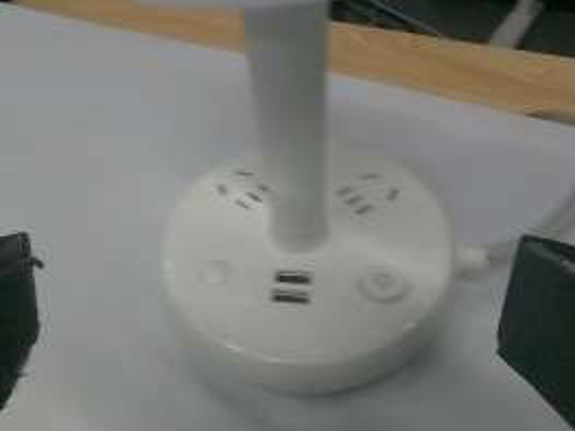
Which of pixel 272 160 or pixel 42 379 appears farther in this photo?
pixel 42 379

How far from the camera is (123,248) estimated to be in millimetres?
233

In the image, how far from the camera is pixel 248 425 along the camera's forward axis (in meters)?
0.174

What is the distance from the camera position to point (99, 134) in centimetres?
29.8

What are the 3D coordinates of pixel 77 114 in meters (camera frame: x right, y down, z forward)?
(-0.146, -0.070, 0.314)

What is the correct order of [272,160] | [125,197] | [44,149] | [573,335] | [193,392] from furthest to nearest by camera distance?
[44,149], [125,197], [193,392], [272,160], [573,335]

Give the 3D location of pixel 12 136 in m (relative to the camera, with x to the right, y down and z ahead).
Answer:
(-0.189, -0.054, 0.303)

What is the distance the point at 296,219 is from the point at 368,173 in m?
0.053

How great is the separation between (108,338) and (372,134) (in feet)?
0.588

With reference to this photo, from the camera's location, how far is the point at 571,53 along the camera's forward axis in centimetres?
155.3

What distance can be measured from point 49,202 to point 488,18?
174.6cm

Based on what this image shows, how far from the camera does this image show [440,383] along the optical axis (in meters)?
0.183

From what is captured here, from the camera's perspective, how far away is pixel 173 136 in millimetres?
290

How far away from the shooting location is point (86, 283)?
21.9 cm

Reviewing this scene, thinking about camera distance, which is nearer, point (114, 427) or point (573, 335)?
point (573, 335)

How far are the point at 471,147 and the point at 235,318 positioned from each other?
0.167 m

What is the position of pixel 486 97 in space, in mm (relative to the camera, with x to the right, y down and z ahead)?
(127, -76, 331)

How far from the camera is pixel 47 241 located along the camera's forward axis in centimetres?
23.8

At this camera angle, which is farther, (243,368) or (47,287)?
(47,287)

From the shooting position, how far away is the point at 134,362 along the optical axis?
19.2cm

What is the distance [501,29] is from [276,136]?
66.21 inches

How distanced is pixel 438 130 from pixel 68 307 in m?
0.217

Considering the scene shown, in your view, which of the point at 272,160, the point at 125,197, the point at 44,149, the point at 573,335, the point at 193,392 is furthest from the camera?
the point at 44,149
